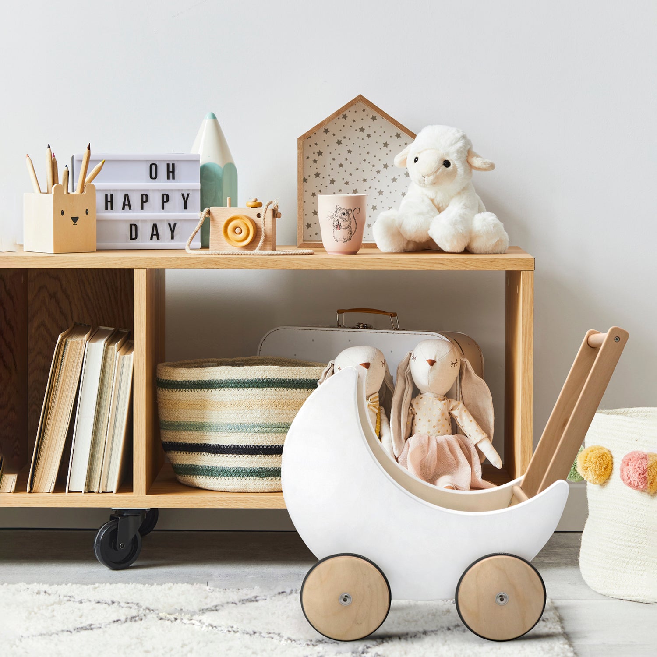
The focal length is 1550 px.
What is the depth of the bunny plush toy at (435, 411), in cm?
241.4
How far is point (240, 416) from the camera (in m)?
2.381
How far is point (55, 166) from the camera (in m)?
2.372
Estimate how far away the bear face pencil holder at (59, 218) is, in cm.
237.0
